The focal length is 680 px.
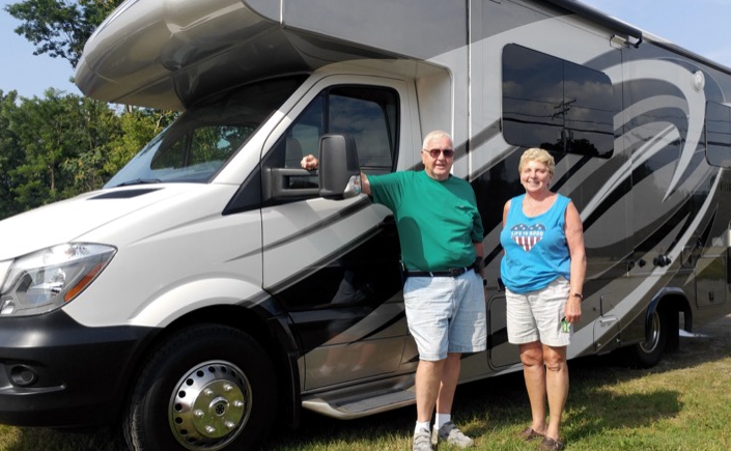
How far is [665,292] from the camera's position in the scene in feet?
21.9

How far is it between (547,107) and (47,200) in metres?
36.6

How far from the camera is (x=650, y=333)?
22.6 feet

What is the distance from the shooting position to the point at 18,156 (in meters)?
54.8

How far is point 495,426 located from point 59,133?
32273 mm

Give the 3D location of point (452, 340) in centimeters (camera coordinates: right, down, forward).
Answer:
(54, 72, 424)

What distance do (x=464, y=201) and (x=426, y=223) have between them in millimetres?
278

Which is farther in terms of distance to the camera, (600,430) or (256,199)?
(600,430)

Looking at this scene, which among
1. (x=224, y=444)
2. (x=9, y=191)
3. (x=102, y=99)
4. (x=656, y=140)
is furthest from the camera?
(x=9, y=191)

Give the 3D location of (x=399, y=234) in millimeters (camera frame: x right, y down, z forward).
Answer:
(213, 58, 4228)

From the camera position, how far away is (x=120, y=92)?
17.0 ft

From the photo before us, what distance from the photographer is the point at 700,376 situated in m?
6.42

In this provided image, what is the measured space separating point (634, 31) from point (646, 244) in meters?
1.97

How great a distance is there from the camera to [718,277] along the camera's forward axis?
750 cm

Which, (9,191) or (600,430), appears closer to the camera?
(600,430)

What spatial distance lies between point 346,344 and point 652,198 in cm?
375

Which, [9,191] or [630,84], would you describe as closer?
[630,84]

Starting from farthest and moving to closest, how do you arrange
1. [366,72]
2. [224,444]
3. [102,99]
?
[102,99], [366,72], [224,444]

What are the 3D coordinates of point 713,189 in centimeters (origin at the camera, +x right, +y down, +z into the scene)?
(379, -40, 743)

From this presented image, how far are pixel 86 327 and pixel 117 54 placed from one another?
2152mm

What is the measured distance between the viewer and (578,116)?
570 cm

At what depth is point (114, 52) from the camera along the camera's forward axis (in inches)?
181

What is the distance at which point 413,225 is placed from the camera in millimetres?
4136
